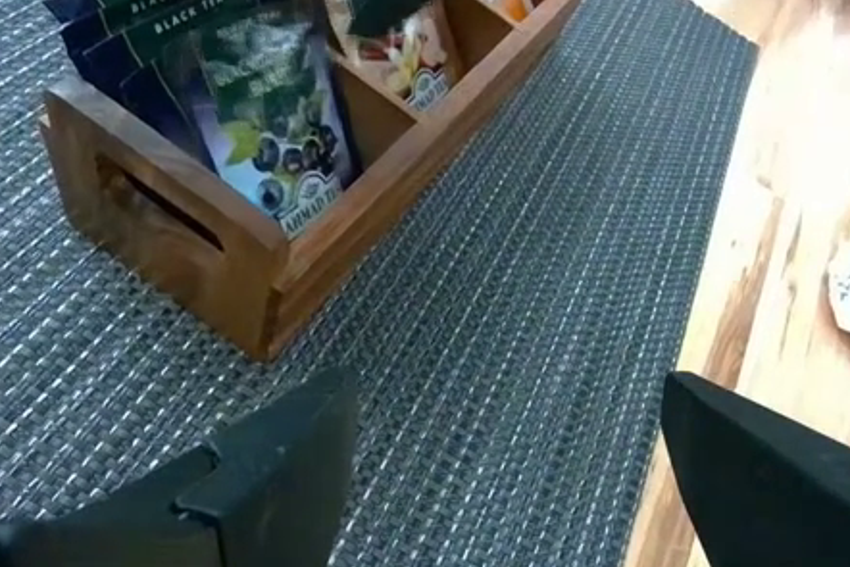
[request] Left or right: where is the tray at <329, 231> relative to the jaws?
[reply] The tray at <329, 231>? left.
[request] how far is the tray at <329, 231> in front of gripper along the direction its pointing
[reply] About 7.5 centimeters along the axis.
